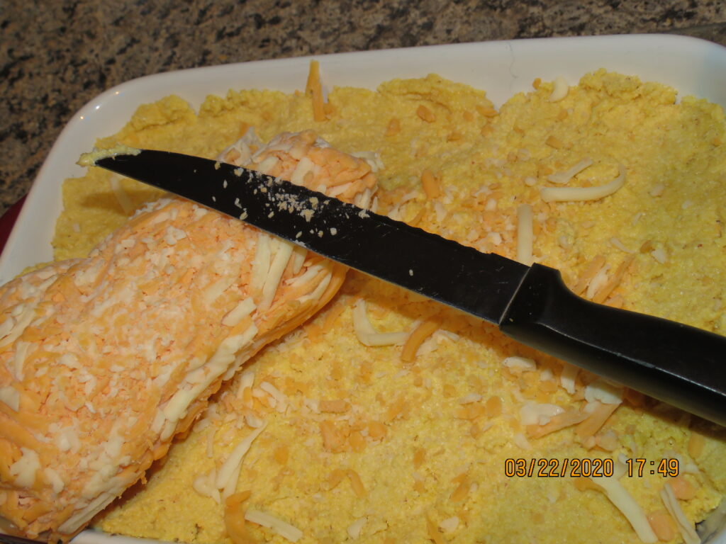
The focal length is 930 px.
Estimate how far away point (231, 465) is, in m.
0.253
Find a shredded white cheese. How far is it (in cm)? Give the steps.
Position in the image: (583, 190)
Endpoints: (542, 198), (624, 183)
Apparent span = sqrt((624 - 542)^2 + (198 - 183)^2) = 83 px
Actual span ≈ 2.4 cm
Depth = focal length * actual span / apparent span = 930 * 2.4 / 83 = 26.9 cm
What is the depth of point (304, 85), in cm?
30.4
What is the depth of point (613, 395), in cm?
24.1
